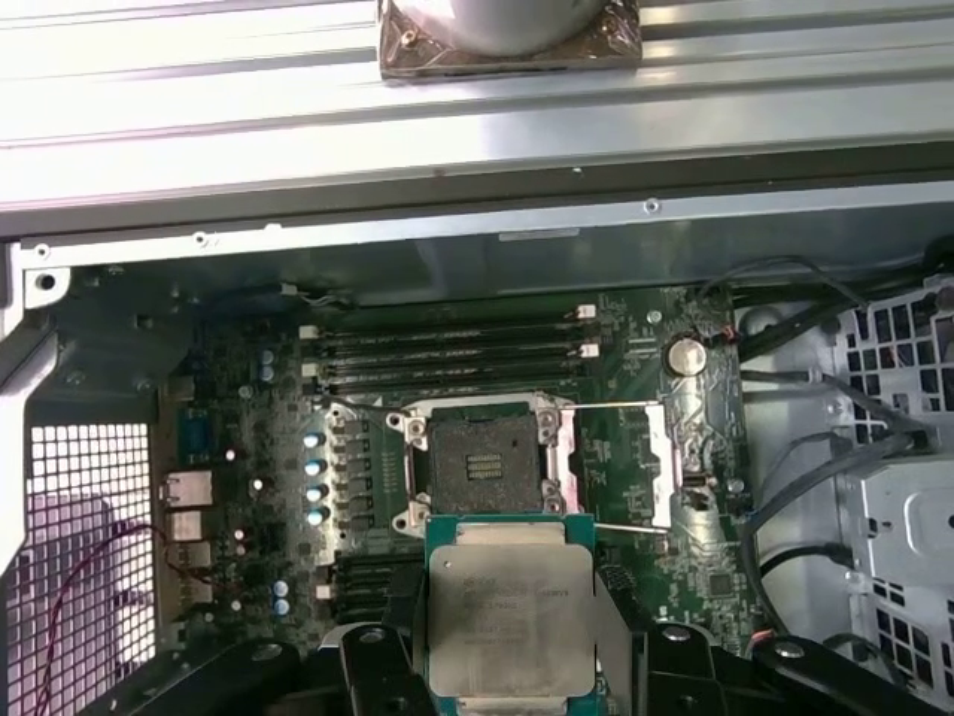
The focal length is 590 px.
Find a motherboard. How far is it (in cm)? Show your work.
Position in the image: (336, 425)
Opposite edges: (175, 470), (746, 470)
Size in the image = 746 - 175 = 571 px
Physical size ≈ 30.0 cm
Distance = focal length * physical size / size in the image = 590 * 30.0 / 571 = 31.0 cm
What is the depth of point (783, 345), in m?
0.339
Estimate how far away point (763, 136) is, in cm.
34.4
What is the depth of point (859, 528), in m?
0.240
